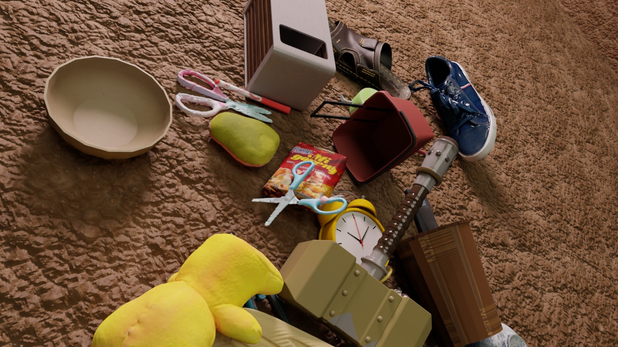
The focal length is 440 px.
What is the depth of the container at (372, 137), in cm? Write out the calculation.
Edges: (336, 151), (412, 102)
True size parallel to the image plane ≈ 15.5 cm
Apparent size = √((412 - 336)² + (151 - 102)²) = 90 px
Distance from the camera = focal length · true size / apparent size = 440 · 15.5 / 90 = 75.8 cm
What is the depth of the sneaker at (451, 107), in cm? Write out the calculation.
Edges: (425, 61), (491, 149)
True size parallel to the image plane ≈ 25.1 cm
Apparent size = √((491 - 425)² + (149 - 61)²) = 110 px
Distance from the camera = focal length · true size / apparent size = 440 · 25.1 / 110 = 100.4 cm
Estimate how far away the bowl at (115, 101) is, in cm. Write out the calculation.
Edges: (46, 107), (172, 107)
True size parallel to the image plane ≈ 16.6 cm
Apparent size = 172 - 46 = 126 px
Distance from the camera = focal length · true size / apparent size = 440 · 16.6 / 126 = 58.0 cm
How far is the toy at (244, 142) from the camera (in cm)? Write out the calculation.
Edges: (211, 119), (274, 155)
True size parallel to the image plane ≈ 11.0 cm
Apparent size = √((274 - 211)² + (155 - 119)²) = 73 px
Distance from the camera = focal length · true size / apparent size = 440 · 11.0 / 73 = 66.3 cm
